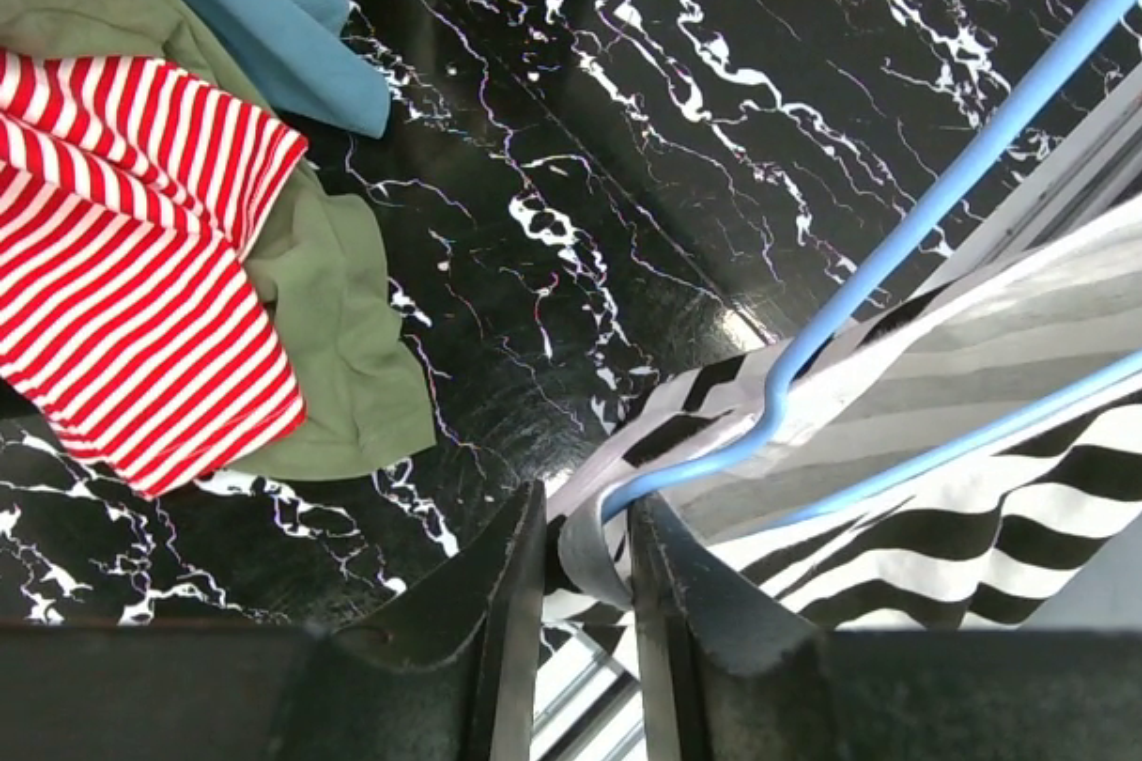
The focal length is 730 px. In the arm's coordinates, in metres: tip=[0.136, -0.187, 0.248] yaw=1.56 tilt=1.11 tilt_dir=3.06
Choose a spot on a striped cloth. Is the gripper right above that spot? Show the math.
Striped cloth: at (143, 175)
Where the gripper would land: (594, 502)
Gap right in the image: about -0.168 m
Gap up in the image: about 0.144 m
Image right, in the arm's axes = (cos(yaw), sin(yaw)) = (cos(1.56), sin(1.56)) = (0.011, 1.000)
Image up, in the arm's axes = (-sin(yaw), cos(yaw)) = (-1.000, 0.011)
Move = gap right * image right + gap up * image up = -0.168 * (0.011, 1.000) + 0.144 * (-1.000, 0.011) = (-0.146, -0.166) m
New position = tip + move = (0.136, -0.187) + (-0.146, -0.166) = (-0.010, -0.353) m
Length of the move = sqrt((-0.146)^2 + (-0.166)^2) = 0.221 m
Lined up (within 0.02 m)? 0.221 >= 0.02, so no
